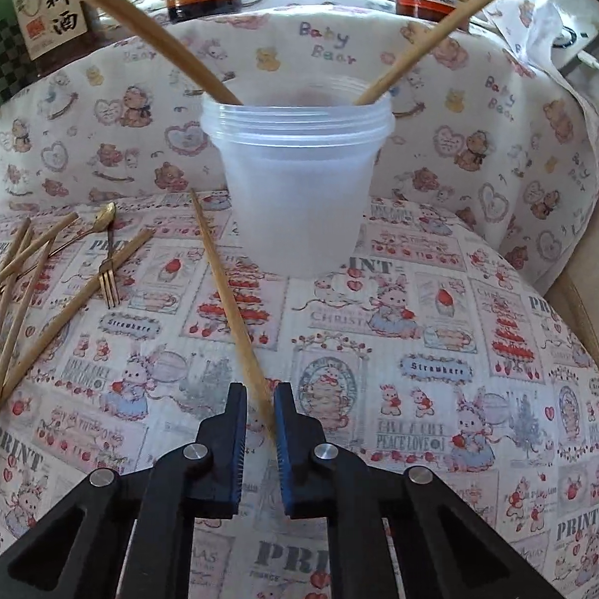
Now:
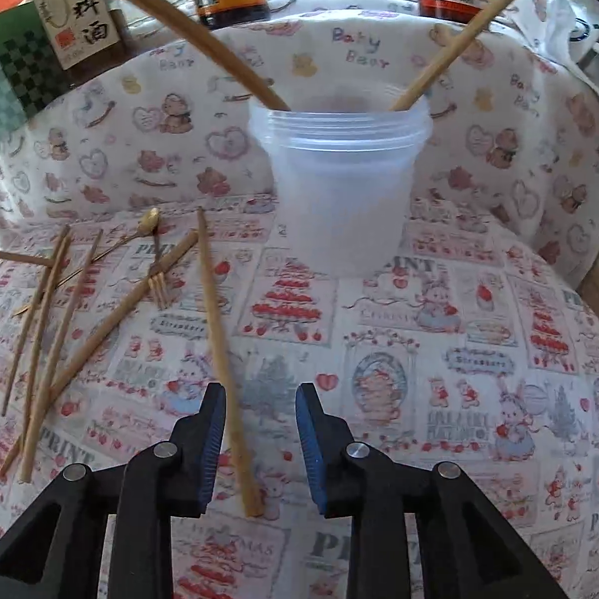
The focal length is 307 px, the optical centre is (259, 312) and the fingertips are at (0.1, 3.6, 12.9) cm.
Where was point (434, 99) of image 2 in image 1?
[400, 97]
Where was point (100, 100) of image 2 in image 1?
[64, 91]
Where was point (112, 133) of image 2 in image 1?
[74, 125]
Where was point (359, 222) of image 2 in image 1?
[313, 220]
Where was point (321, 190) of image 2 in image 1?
[274, 187]
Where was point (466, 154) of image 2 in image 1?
[433, 155]
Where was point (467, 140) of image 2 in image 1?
[435, 141]
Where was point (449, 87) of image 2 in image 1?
[418, 85]
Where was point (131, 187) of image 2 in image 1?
[90, 181]
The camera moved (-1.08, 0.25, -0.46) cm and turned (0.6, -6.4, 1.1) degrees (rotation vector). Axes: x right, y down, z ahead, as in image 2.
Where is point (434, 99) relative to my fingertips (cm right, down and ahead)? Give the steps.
Same point in image 1: (400, 97)
Lens distortion: too large to triangulate
Depth ≈ 14.7 cm
Right of the camera ≈ 12.1 cm
Down from the camera ≈ -14.8 cm
Offset = (right, down, depth) - fingertips = (12.1, -14.8, 14.7) - (0.1, 3.6, 12.9) = (12.0, -18.4, 1.8) cm
Between the fingers? no
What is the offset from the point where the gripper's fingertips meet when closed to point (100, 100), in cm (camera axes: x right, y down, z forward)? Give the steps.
Same point in image 1: (64, 91)
Lens distortion: too large to triangulate
Depth ≈ 18.7 cm
Right of the camera ≈ -13.5 cm
Down from the camera ≈ -18.0 cm
Offset = (right, down, depth) - fingertips = (-13.5, -18.0, 18.7) - (0.1, 3.6, 12.9) = (-13.6, -21.6, 5.8) cm
Between the fingers? no
